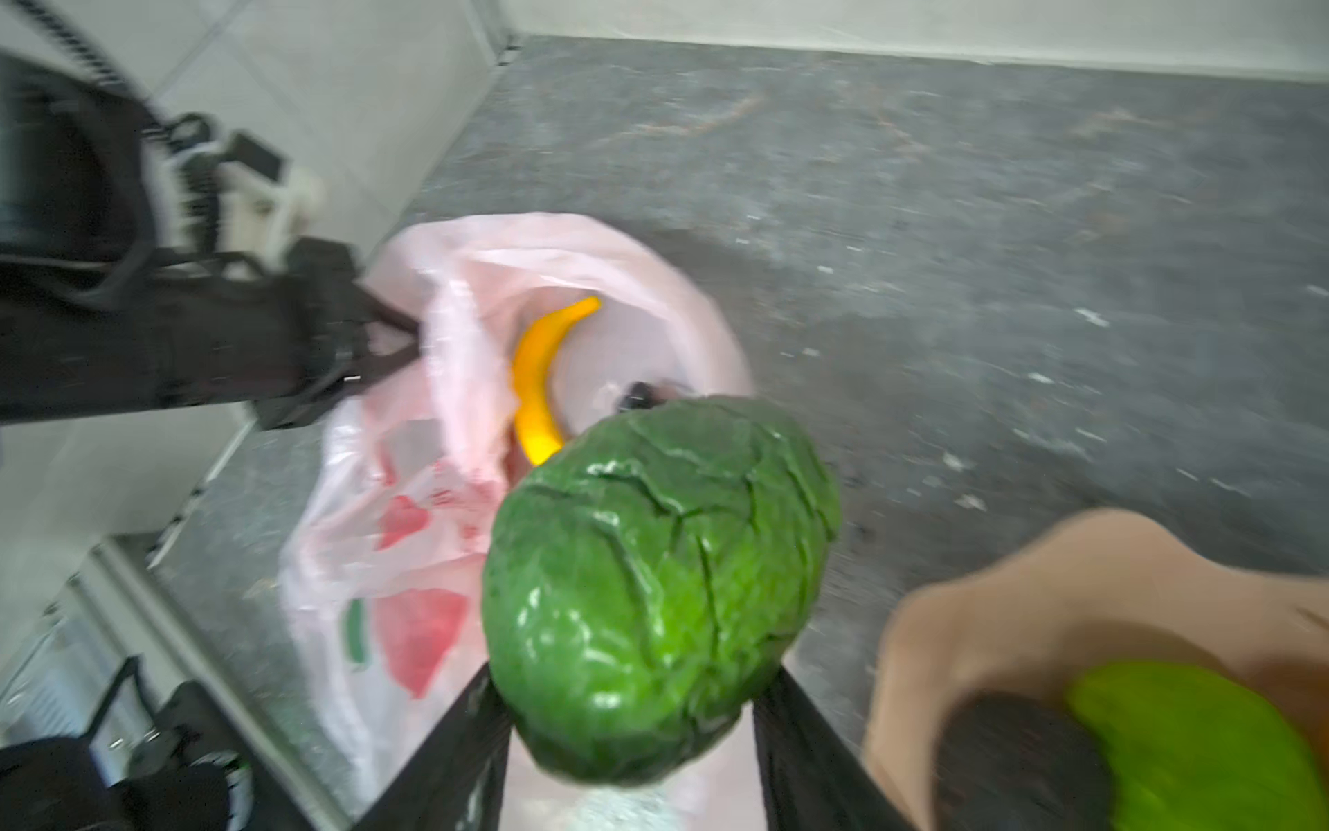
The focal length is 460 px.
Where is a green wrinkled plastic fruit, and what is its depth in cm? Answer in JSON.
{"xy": [653, 569], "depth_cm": 7.1}
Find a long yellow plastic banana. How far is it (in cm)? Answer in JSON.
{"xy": [533, 422], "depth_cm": 35.0}
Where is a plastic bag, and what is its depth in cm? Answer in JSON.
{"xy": [385, 549], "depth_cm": 26.9}
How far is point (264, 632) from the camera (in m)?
0.38
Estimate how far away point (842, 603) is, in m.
0.28
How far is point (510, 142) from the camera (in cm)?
53.3
